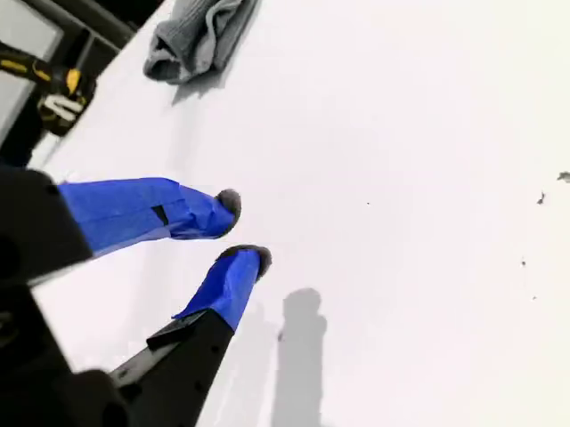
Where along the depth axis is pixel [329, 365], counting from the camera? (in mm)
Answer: Its depth is about 139 mm.
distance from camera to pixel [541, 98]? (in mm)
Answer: I'd estimate 126 mm.
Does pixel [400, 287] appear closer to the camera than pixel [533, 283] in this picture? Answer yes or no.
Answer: no
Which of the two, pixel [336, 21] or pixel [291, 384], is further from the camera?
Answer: That would be pixel [336, 21].
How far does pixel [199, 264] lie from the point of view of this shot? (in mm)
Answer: Its depth is about 219 mm.
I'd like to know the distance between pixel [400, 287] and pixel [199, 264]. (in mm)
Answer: I'd say 121 mm.
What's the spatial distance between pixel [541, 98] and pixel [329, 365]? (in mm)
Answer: About 111 mm, straight-line.
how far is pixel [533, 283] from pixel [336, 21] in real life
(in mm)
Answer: The distance is about 175 mm.
